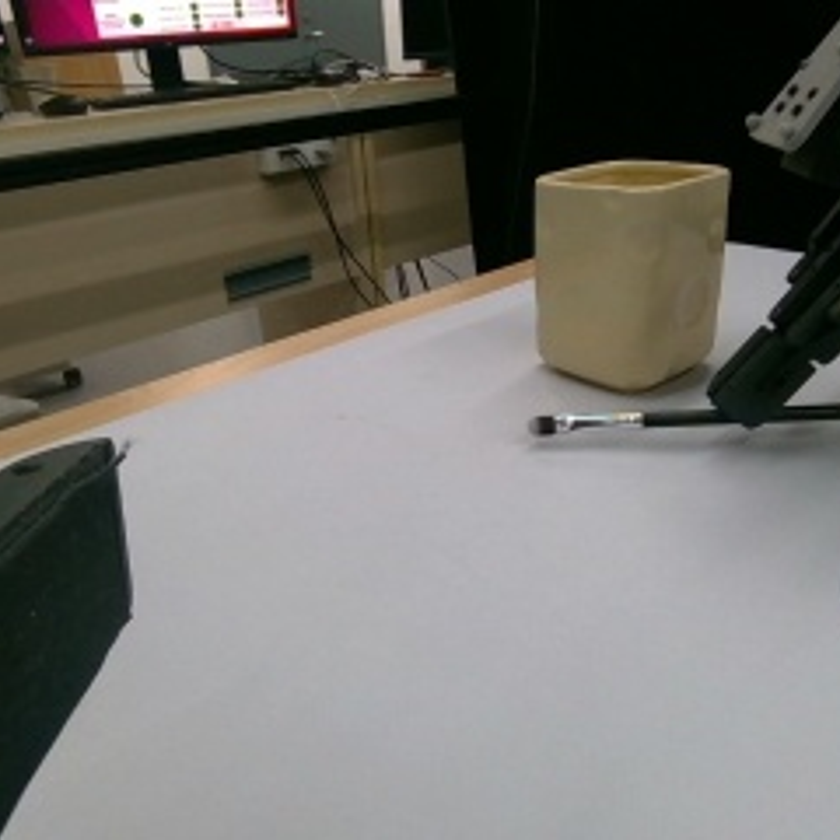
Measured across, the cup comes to 9.5cm.
